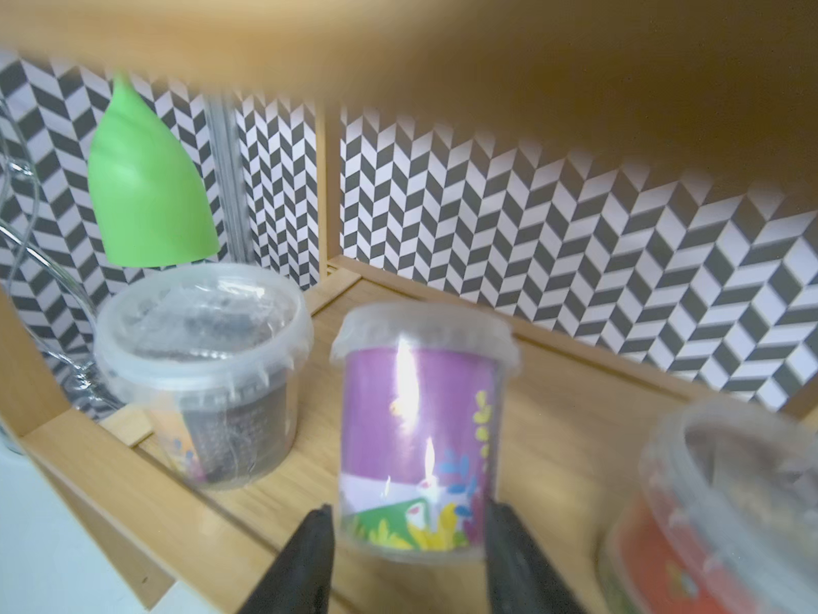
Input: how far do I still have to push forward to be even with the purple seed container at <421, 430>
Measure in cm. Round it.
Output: 1 cm
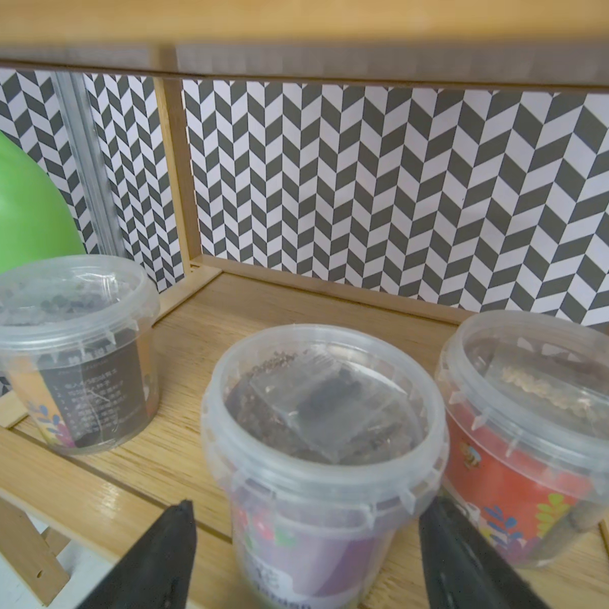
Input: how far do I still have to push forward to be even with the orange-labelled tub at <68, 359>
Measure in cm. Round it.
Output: 4 cm
